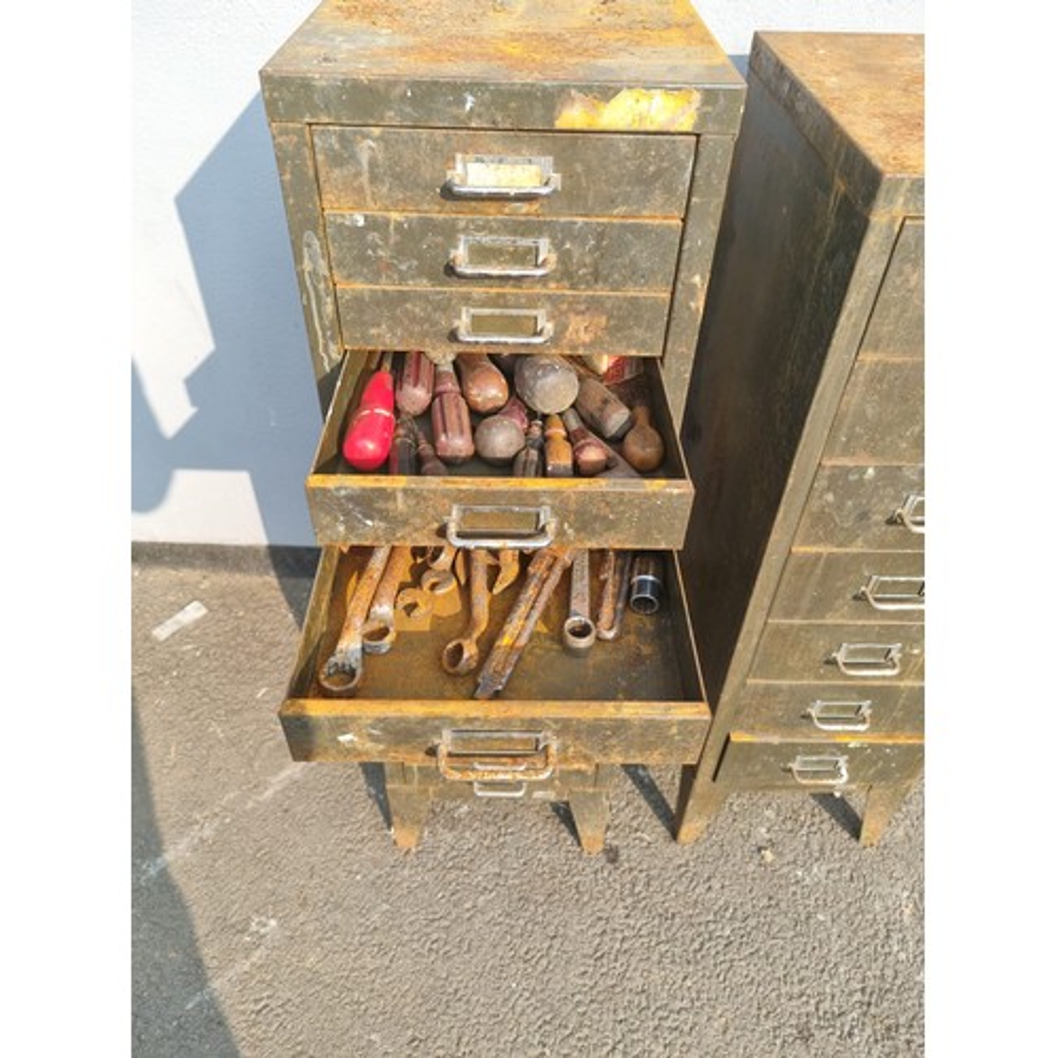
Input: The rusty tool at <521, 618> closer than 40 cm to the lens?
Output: No.
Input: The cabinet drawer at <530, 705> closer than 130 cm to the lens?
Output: Yes.
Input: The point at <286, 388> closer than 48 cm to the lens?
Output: No.
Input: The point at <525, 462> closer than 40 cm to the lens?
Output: No.
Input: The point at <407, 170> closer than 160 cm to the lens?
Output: Yes.
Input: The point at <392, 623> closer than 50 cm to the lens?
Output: No.
